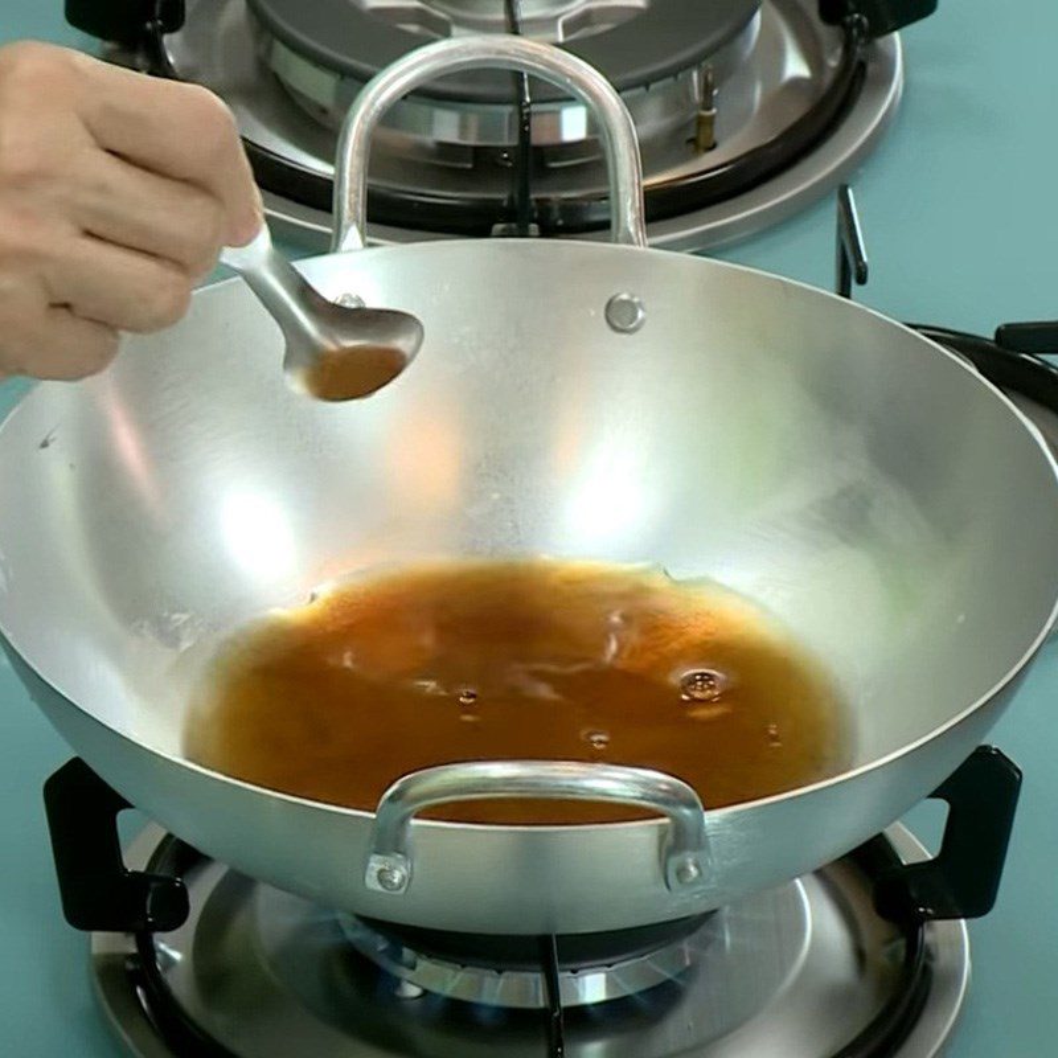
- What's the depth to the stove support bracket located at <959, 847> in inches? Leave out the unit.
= 38.8
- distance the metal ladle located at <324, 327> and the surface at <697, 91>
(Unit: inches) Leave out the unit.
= 13.2
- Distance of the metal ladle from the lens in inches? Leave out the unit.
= 40.9
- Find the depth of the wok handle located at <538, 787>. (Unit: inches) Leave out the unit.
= 32.5
